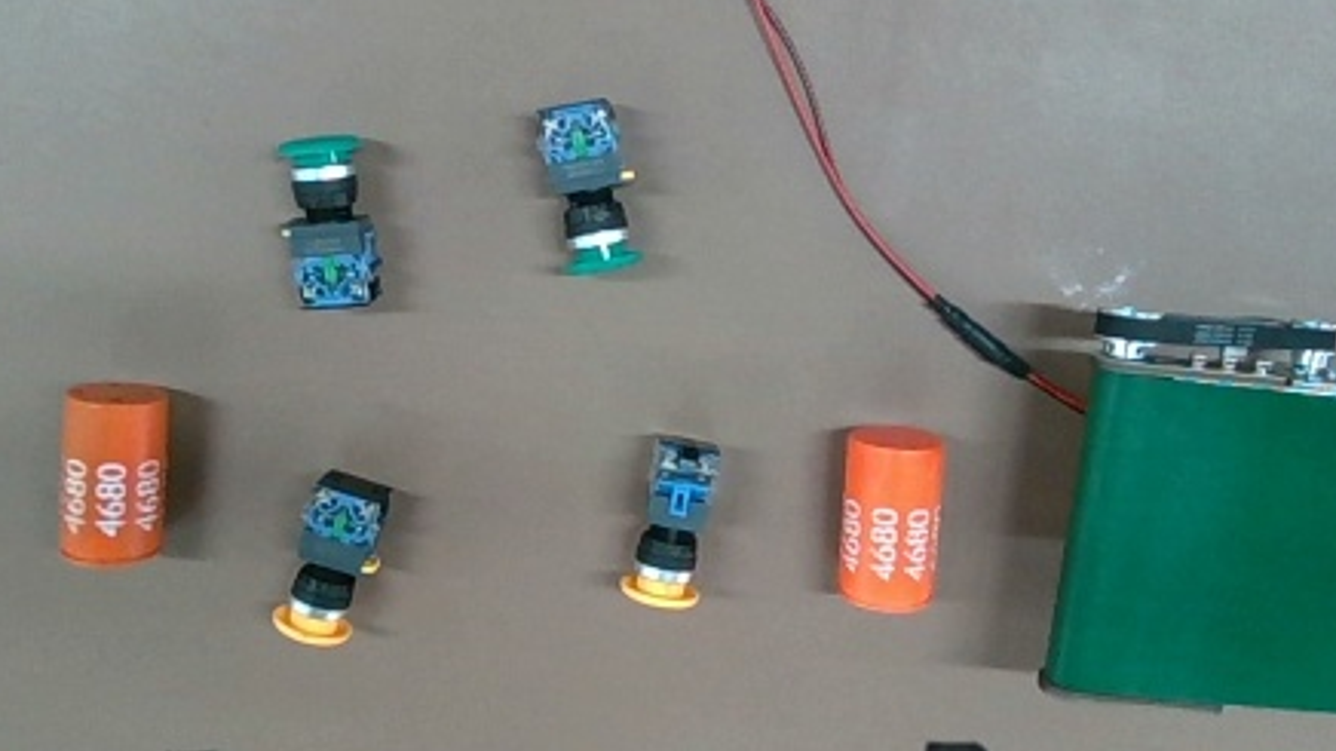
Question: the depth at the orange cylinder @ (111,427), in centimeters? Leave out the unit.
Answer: 54.6

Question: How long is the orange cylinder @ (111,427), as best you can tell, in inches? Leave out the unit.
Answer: 3.3

